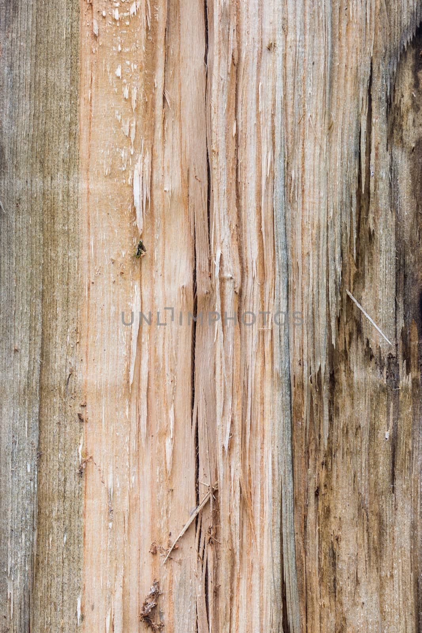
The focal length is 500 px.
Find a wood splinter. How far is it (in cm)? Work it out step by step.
Pixel: (193, 517)
Edges: (162, 564), (218, 482)
Apparent size = sqrt((218 - 162)**2 + (564 - 482)**2) = 99 px
Physical size ~ 4.0 cm
Depth = focal length * physical size / apparent size = 500 * 4.0 / 99 = 20.2 cm
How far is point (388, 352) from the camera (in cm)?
21.0
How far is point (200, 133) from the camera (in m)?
0.20
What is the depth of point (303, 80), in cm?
20.4
